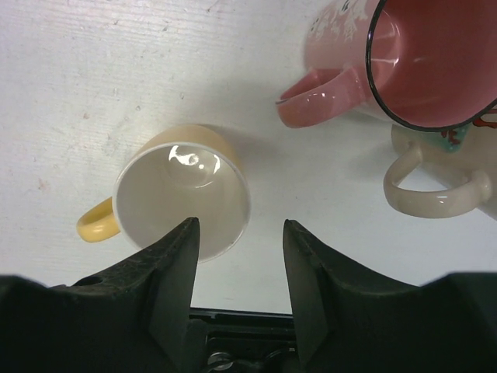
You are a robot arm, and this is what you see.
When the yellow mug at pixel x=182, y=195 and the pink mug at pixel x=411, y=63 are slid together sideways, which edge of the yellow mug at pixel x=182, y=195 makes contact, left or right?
Right.
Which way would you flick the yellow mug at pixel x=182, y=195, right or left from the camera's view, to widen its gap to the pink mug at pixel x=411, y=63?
Left.
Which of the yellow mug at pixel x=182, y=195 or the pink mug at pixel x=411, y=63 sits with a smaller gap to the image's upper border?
The pink mug.
